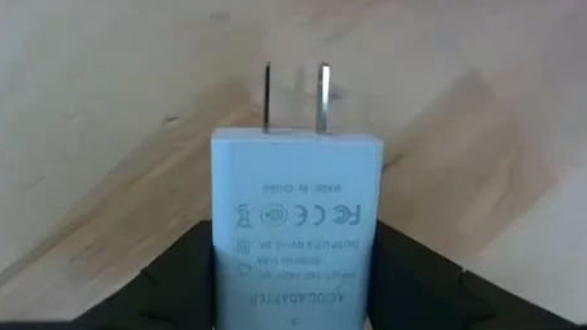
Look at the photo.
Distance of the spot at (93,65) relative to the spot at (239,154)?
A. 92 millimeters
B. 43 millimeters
B
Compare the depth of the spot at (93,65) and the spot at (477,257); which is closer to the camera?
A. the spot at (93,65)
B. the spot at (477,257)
A
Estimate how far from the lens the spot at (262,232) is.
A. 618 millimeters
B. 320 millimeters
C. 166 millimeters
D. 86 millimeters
D
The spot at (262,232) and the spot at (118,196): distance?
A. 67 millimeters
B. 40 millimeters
B
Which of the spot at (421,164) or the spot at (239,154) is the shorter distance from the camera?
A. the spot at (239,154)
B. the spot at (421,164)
A
